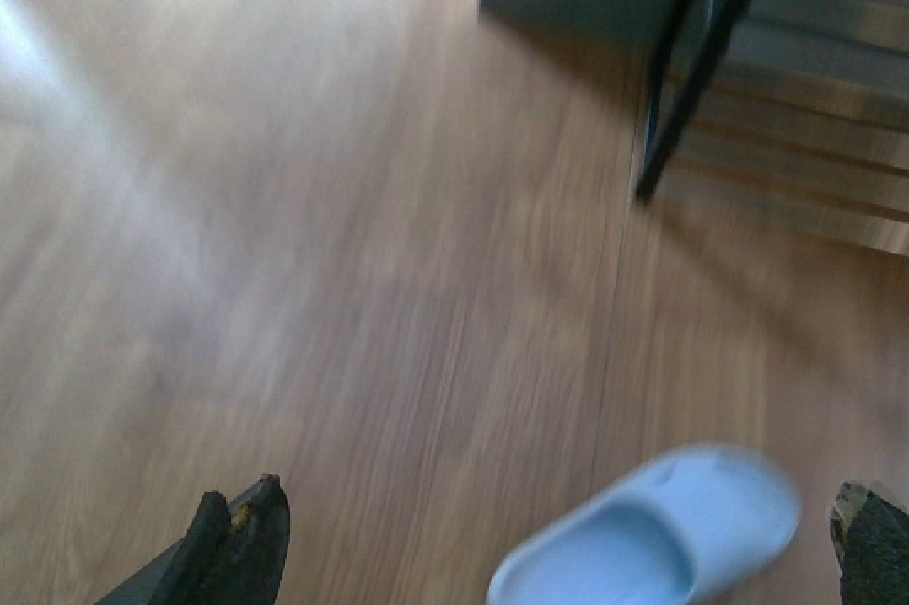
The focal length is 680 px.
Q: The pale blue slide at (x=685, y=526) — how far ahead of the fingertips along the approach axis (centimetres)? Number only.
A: 30.0
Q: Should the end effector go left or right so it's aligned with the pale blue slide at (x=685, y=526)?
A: right
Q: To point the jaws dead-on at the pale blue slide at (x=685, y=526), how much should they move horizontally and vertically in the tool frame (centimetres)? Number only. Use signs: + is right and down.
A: [13.6, 29.6]
